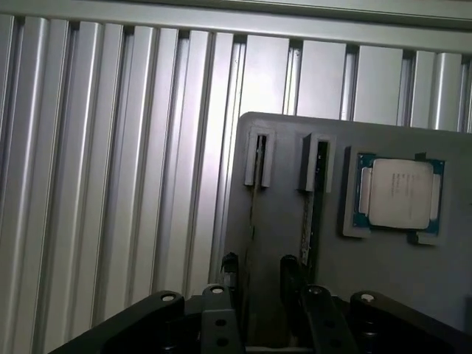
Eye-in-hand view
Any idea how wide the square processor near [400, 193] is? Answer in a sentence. The true width of the square processor near [400, 193] is 5.2 cm.
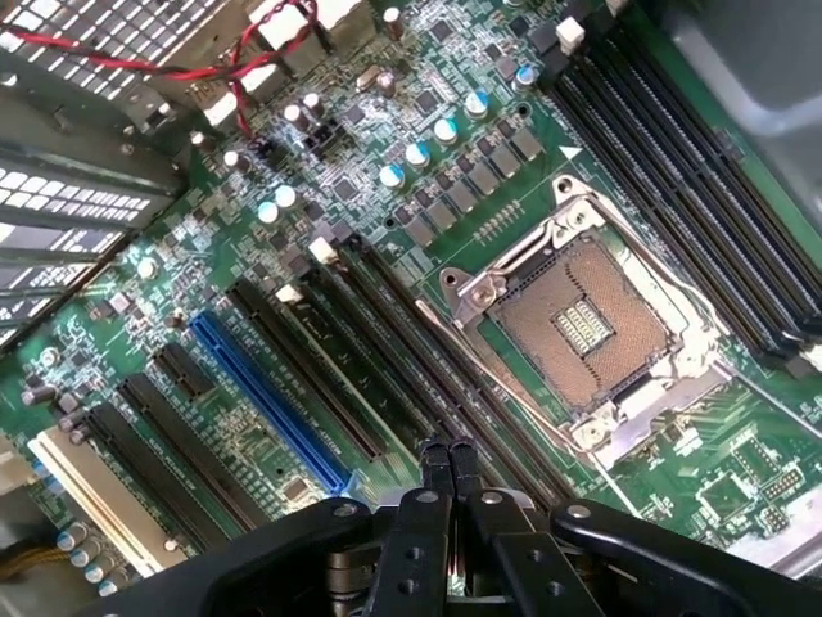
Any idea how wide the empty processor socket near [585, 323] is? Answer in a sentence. The true width of the empty processor socket near [585, 323] is 4.7 cm.
